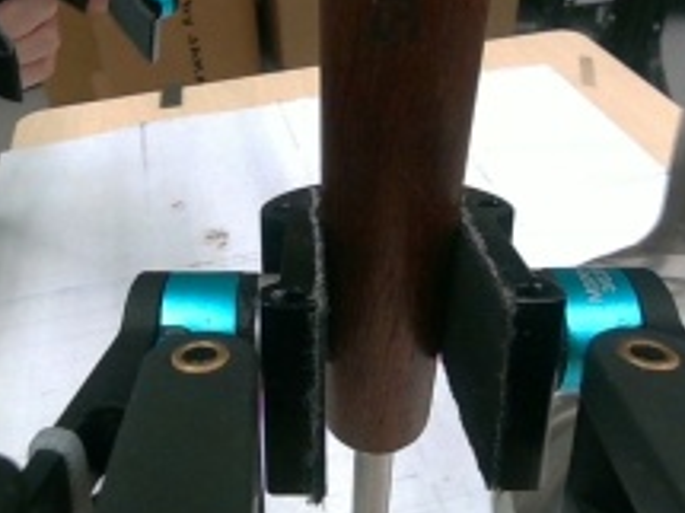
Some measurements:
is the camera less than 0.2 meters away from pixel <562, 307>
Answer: Yep
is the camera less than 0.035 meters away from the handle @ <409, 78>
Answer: Nope
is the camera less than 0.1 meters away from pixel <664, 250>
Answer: Nope
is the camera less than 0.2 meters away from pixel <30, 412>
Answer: Nope
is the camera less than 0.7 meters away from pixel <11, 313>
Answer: Yep
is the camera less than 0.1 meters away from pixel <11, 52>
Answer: Nope
